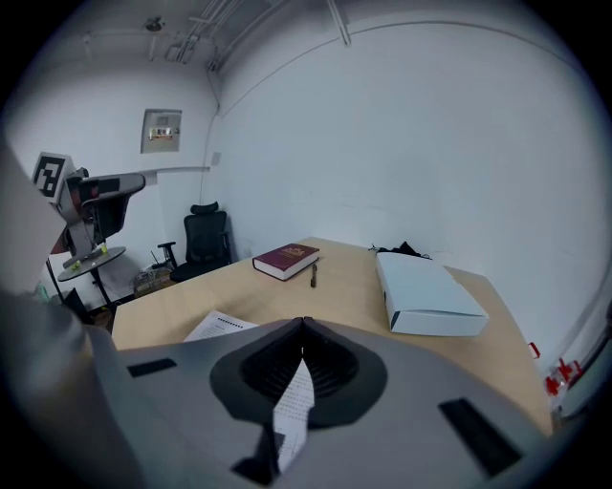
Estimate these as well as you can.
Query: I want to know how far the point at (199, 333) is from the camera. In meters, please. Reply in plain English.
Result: Seen from the camera, the point at (199, 333) lies at a depth of 0.220 m.
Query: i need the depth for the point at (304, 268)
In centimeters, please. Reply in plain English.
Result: The distance between the lens and the point at (304, 268) is 52.4 cm.
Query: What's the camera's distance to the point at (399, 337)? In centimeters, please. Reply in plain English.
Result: The estimated depth of the point at (399, 337) from the camera is 23.4 cm.
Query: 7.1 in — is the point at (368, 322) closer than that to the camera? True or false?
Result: false
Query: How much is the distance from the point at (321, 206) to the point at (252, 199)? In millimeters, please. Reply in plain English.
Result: The distance of the point at (321, 206) from the point at (252, 199) is about 724 mm.
